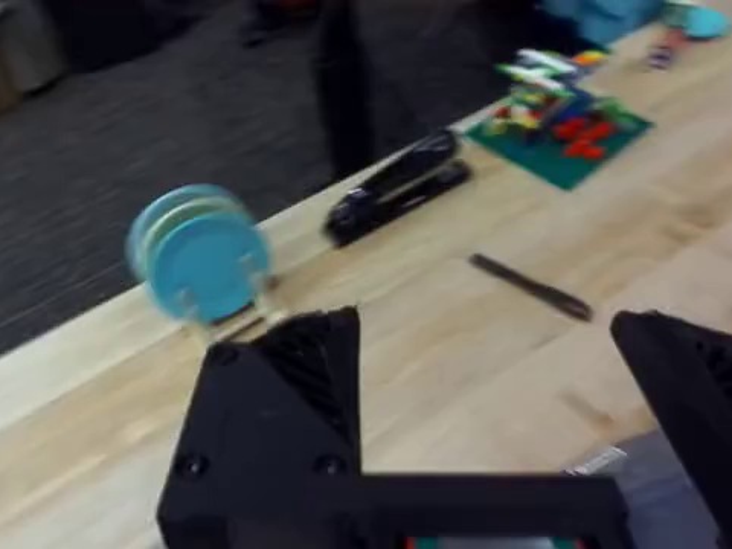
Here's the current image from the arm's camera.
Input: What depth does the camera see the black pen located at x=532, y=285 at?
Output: The camera is 21.1 in from the black pen located at x=532, y=285.
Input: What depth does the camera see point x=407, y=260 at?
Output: The camera is 23.1 in from point x=407, y=260.
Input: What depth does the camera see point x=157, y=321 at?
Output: The camera is 22.7 in from point x=157, y=321.
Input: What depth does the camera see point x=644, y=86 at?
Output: The camera is 28.6 in from point x=644, y=86.
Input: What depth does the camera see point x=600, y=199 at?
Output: The camera is 24.0 in from point x=600, y=199.
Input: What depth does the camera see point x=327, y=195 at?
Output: The camera is 26.2 in from point x=327, y=195.
